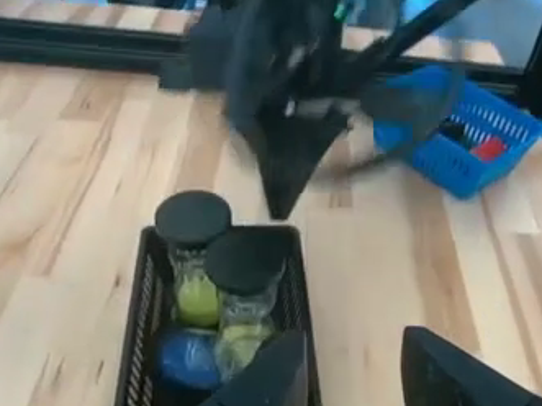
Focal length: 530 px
I'm about to grab the black lid at <194, 213>. How wide is it, in mm?
Answer:
about 46 mm
